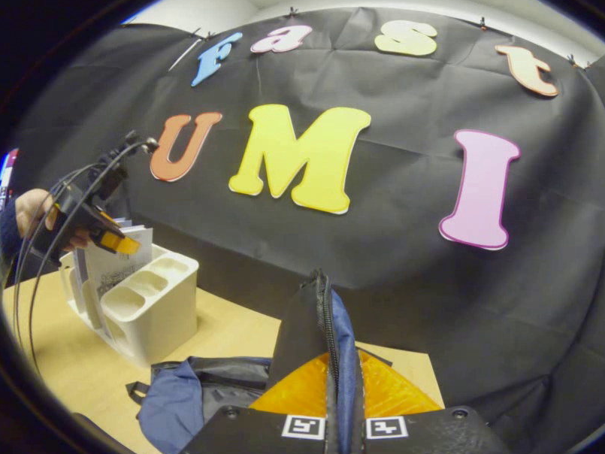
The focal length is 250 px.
Question: What's the 3D distance the schoolbag located at column 196, row 399 to the point at column 319, row 406 in cm? Roughly is fine. Write numbers in words.
Answer: Thirty-five centimetres

Question: Order the point at column 418, row 340 and the schoolbag located at column 196, row 399 by distance to the camera: which is closest?
Answer: The schoolbag located at column 196, row 399

Question: In this picture, how far from the camera is the point at column 424, row 225 in cm? Roughly is fine. Write numbers in words.
Answer: Forty-eight centimetres

